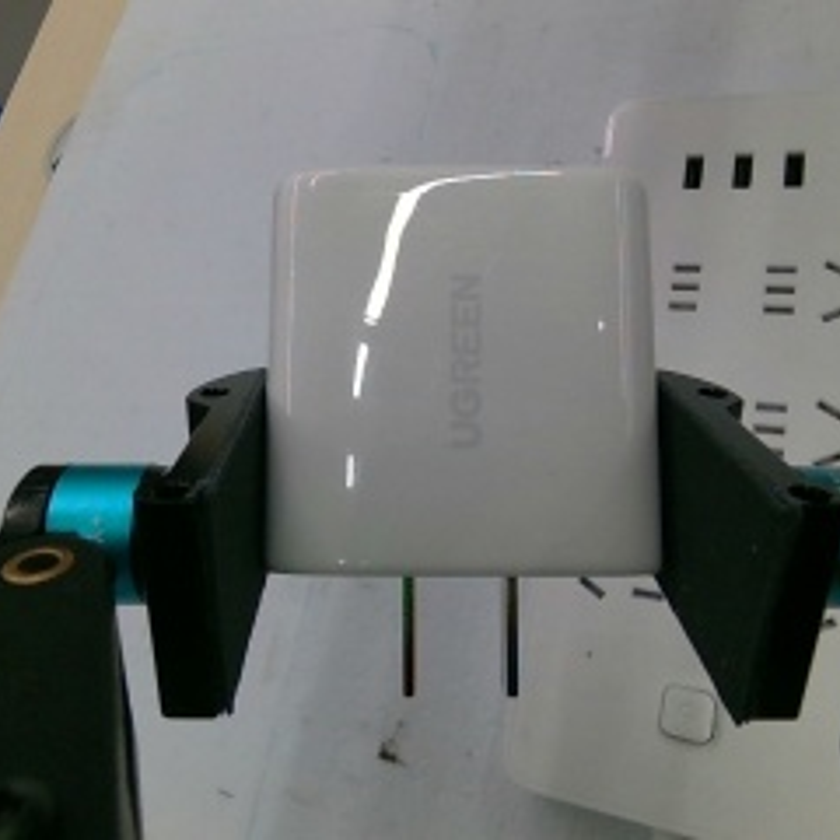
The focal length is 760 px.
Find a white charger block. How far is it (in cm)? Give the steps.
Pixel: (463, 376)
Edges: (465, 173), (465, 572)
Apparent size = 572 - 173 = 399 px
Real size: about 4.4 cm
Distance from the camera = focal length * real size / apparent size = 760 * 4.4 / 399 = 8.4 cm
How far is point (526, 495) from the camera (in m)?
0.079
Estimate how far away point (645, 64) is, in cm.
29.1
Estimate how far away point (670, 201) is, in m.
0.235
